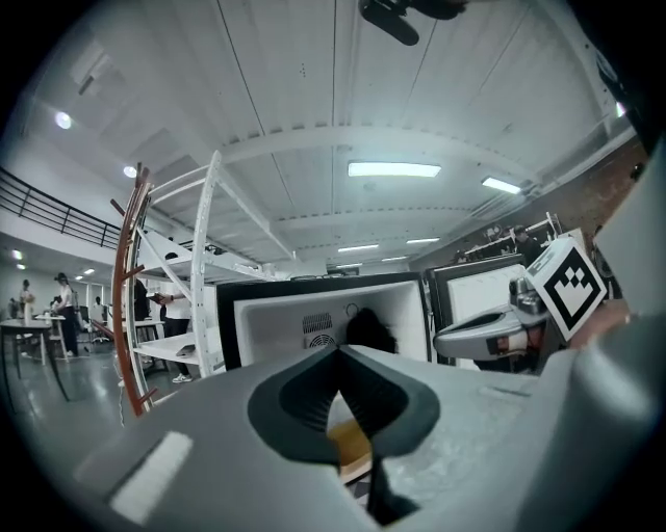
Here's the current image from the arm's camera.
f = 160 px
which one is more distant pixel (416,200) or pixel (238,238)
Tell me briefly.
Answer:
Pixel (416,200) is further away.
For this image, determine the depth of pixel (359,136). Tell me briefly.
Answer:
Maybe 4.4 feet.
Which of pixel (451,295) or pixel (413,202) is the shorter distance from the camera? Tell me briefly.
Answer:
pixel (451,295)
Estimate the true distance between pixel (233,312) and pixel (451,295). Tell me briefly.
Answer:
Just about 1.4 feet.
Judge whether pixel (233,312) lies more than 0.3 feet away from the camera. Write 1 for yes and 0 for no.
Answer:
1
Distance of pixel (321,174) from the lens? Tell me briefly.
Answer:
Looks like 6.6 feet.
